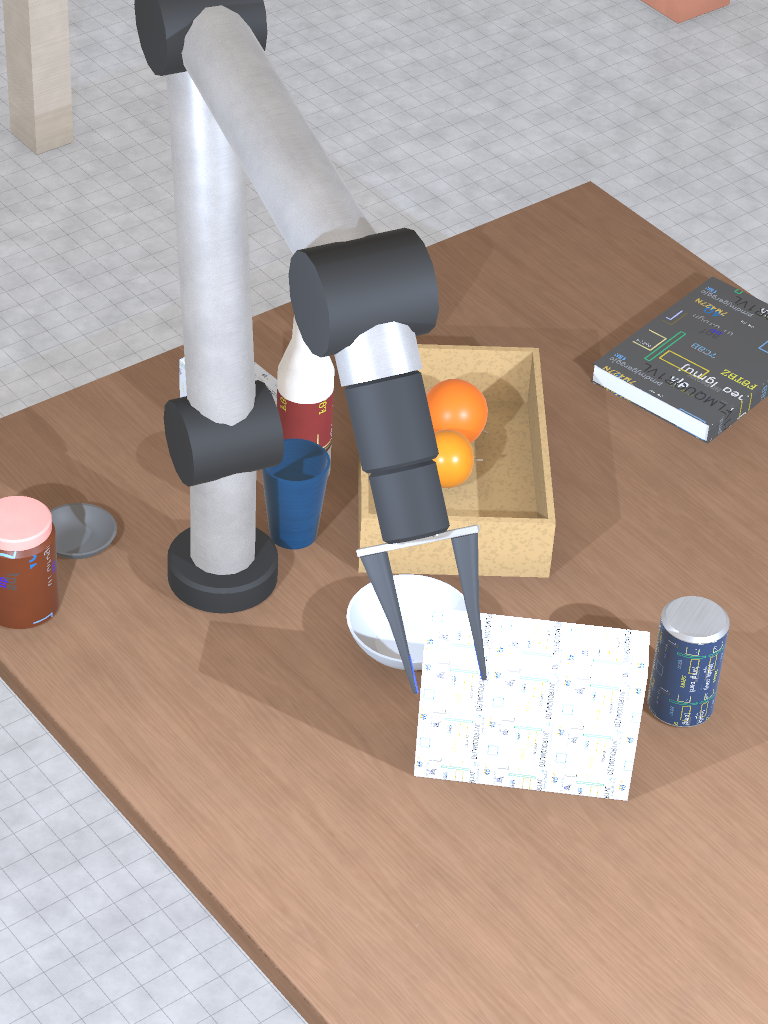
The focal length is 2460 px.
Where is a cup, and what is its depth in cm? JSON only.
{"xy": [296, 493], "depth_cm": 252.7}
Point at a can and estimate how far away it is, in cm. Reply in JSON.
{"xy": [688, 661], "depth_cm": 235.4}
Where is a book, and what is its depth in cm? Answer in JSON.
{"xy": [695, 361], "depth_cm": 282.9}
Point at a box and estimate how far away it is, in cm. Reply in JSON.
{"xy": [531, 704], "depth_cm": 227.0}
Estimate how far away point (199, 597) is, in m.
2.50
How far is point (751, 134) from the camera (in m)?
5.05
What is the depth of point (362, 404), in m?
1.95
